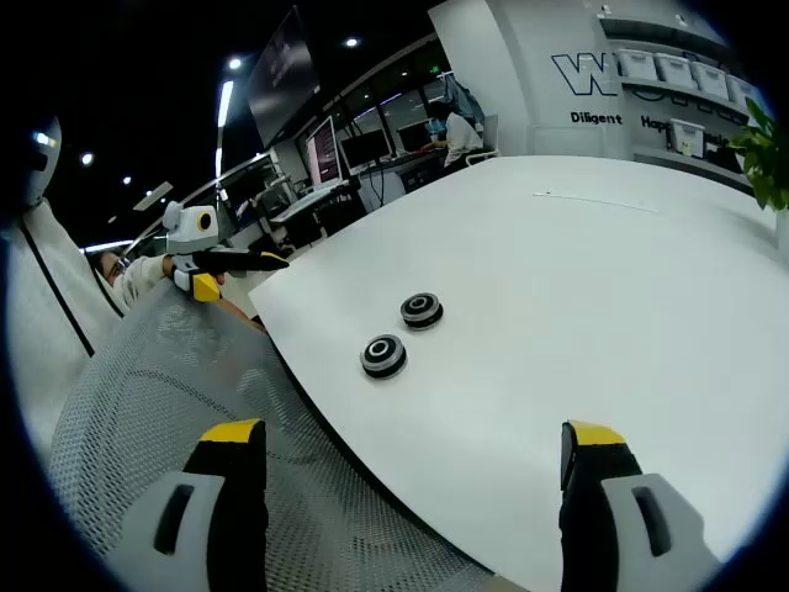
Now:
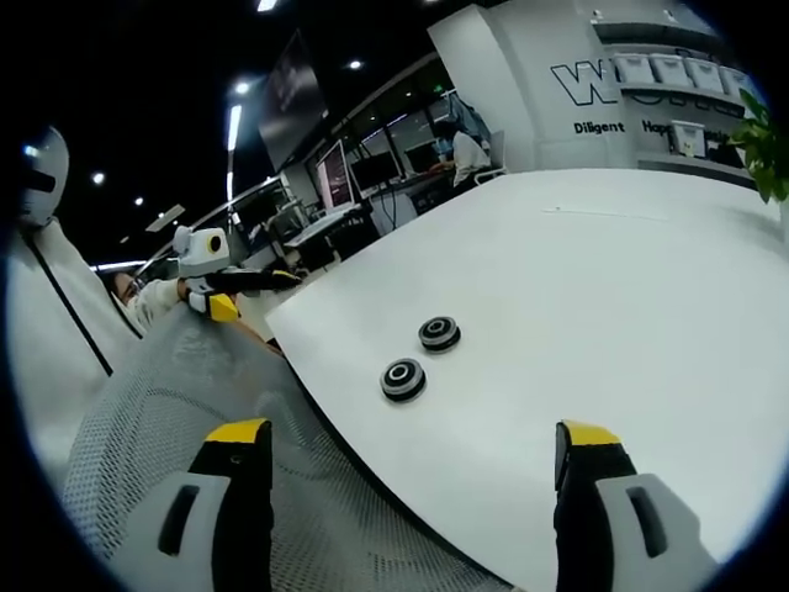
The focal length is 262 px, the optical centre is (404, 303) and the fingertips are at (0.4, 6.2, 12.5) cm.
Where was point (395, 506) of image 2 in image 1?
[376, 488]
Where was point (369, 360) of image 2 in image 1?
[350, 335]
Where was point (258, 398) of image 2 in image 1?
[241, 377]
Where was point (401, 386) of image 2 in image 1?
[381, 362]
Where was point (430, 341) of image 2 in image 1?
[412, 317]
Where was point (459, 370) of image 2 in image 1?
[441, 348]
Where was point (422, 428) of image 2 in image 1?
[403, 407]
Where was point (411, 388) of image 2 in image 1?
[391, 364]
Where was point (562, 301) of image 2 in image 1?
[549, 285]
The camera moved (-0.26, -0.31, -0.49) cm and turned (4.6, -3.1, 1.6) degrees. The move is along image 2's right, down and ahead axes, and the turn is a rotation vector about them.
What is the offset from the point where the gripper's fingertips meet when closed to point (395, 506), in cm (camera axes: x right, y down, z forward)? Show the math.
Match in image 1: (376, 488)
Lens distortion: too large to triangulate
Depth by eye: about 15.8 cm
Right of the camera: about -0.8 cm
Down from the camera: about 15.7 cm
From the fingertips = (right, down, depth) - fingertips = (-0.8, 15.7, 15.8) - (0.4, 6.2, 12.5) = (-1.2, 9.5, 3.3) cm
Would closing now pinch that exact spot? no
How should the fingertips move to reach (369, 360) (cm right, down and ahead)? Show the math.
Match in image 1: (350, 335)
Lens distortion: small
Without the rotation = (350, 335) rotated by (-4.6, 3.1, -1.6) degrees = (365, 358)
Shift in x = 365 - 369 = -4 px, too small to triangulate
Depth by eye: about 30.3 cm
Right of the camera: about -4.2 cm
Down from the camera: about 6.8 cm
From the fingertips = (right, down, depth) - fingertips = (-4.2, 6.8, 30.3) - (0.4, 6.2, 12.5) = (-4.6, 0.6, 17.8) cm
Would closing now pinch that exact spot? no
